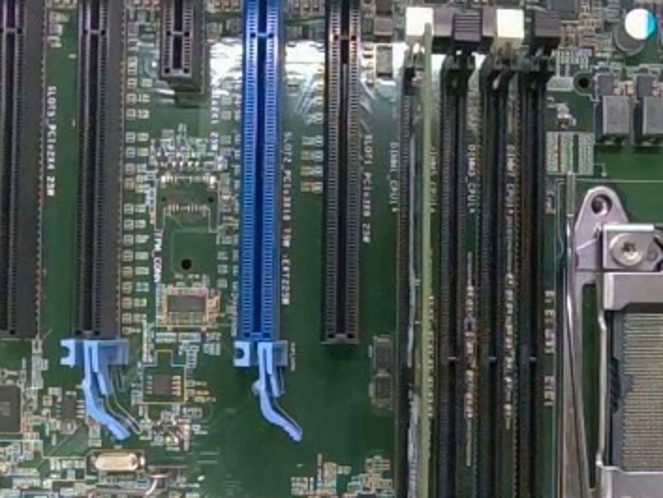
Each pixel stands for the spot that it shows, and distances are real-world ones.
The vector from the spot at (314,68) to the spot at (370,483) has a length of 10.9 cm.
The camera sees the spot at (370,483) at a depth of 18.5 cm.
The distance of the spot at (192,4) from the spot at (6,280) is about 8.4 cm.
Taking depth into account, the spot at (130,128) and the spot at (562,87) are 11.4 cm apart.
Judging by eye, the spot at (314,68) is 20.0 cm from the camera.
The spot at (192,4) is at a depth of 19.7 cm.
The spot at (6,280) is at a depth of 19.1 cm.
